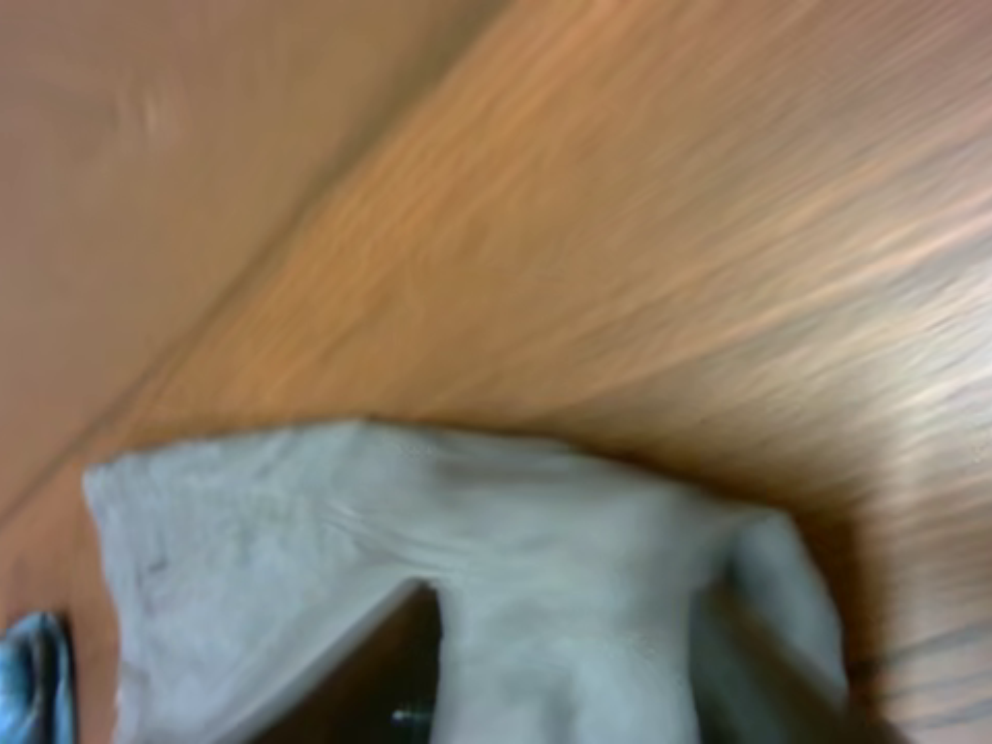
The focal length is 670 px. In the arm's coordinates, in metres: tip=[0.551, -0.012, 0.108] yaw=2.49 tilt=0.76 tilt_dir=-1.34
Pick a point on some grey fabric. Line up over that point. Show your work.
Grey fabric: at (275, 528)
Spot straight below the gripper: (810, 501)
Gap right in the picture ≈ -0.278 m
Gap up in the picture ≈ -0.044 m
Picture right, in the arm's axes = (cos(yaw), sin(yaw)) = (cos(2.49), sin(2.49)) = (-0.795, 0.606)
Picture up, in the arm's axes = (-sin(yaw), cos(yaw)) = (-0.606, -0.795)
Move = gap right × picture right + gap up × picture up = -0.278 × (-0.795, 0.606) + (-0.044) × (-0.606, -0.795) = (0.248, -0.133) m
New position = tip + move = (0.551, -0.012) + (0.248, -0.133) = (0.799, -0.145) m
Length of the move = √(0.248² + (-0.133)²) = 0.281 m
Already lined up (within 0.02 m)? 0.281 ≥ 0.02, so no
